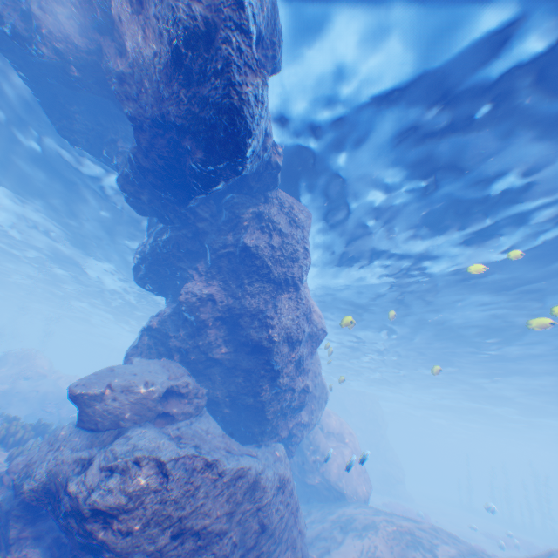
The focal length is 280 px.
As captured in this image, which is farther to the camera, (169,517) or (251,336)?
(251,336)

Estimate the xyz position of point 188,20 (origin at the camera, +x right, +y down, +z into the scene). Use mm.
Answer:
(-1598, -4579, 4941)

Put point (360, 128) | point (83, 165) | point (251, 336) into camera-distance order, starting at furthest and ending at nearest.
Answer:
1. point (83, 165)
2. point (251, 336)
3. point (360, 128)

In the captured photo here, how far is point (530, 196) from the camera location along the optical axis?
30.5 feet

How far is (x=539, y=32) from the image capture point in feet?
19.5

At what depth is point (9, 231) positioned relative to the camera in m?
21.6

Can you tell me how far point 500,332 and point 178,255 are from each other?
20.0 metres

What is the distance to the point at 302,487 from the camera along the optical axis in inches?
655

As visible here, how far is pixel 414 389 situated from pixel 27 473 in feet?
132

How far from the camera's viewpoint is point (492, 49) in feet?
20.8

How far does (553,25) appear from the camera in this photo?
229 inches

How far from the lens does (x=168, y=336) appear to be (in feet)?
34.6

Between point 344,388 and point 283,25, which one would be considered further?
point 344,388

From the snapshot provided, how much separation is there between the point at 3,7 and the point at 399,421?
8707 cm

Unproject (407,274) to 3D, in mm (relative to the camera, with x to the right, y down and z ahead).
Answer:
(6766, -252, 14680)

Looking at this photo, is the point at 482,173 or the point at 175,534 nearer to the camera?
the point at 175,534

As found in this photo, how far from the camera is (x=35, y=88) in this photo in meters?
8.55

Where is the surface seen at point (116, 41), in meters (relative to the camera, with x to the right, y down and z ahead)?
(-3.63, -5.31, 6.23)

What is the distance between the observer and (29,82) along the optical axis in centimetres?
837

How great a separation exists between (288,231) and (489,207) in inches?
286

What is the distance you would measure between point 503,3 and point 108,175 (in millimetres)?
14697

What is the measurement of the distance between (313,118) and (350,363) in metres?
29.4

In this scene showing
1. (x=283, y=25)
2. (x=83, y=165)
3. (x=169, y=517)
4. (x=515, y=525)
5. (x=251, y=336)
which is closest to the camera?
(x=169, y=517)
